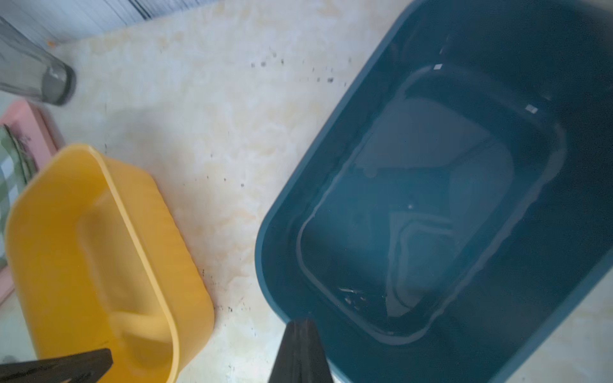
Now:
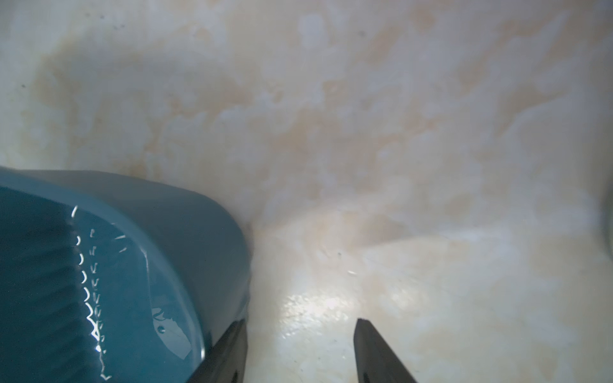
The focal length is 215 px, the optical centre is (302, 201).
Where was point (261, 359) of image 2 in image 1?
out of view
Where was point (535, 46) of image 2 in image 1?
out of view
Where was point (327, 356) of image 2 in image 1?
out of view
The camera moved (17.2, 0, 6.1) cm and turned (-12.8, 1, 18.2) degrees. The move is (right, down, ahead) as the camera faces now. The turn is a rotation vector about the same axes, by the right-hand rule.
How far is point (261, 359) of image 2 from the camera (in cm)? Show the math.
Match in image 1: out of view, so can't triangulate
Depth by eye ~ 15.6 cm
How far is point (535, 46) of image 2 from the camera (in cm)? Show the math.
Match in image 1: out of view, so can't triangulate
Depth by eye ~ 8.9 cm
